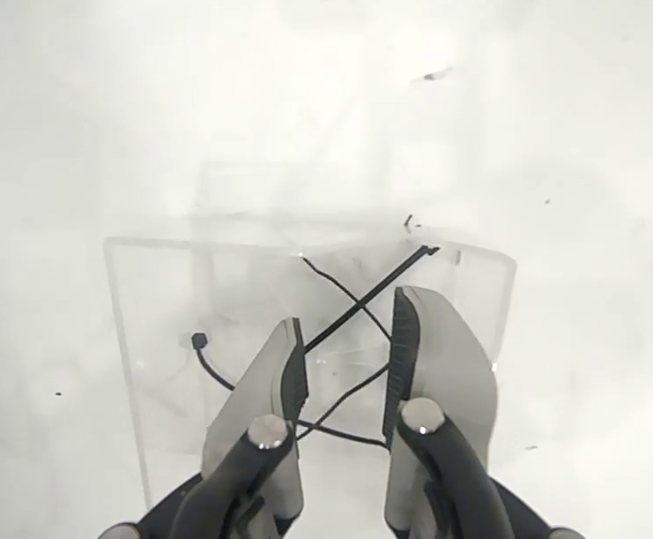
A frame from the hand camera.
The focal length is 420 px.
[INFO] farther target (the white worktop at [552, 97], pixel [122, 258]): pixel [122, 258]
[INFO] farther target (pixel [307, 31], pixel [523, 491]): pixel [523, 491]
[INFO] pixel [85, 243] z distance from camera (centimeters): 13.9
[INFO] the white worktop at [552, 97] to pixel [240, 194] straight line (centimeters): 9.2
